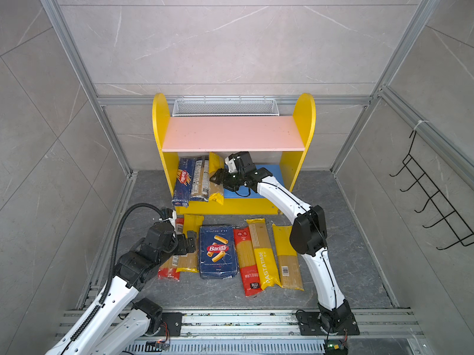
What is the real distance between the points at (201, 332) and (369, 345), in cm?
55.9
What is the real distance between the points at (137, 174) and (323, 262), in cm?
101.8
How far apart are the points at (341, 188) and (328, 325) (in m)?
0.774
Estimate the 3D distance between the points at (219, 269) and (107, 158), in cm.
74.8
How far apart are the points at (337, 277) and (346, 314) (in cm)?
21.4
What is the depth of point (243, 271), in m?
0.850
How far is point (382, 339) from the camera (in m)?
0.724
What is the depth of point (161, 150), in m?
0.734
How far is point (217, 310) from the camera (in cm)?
79.4
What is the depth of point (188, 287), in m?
0.833
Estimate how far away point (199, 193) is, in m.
0.900
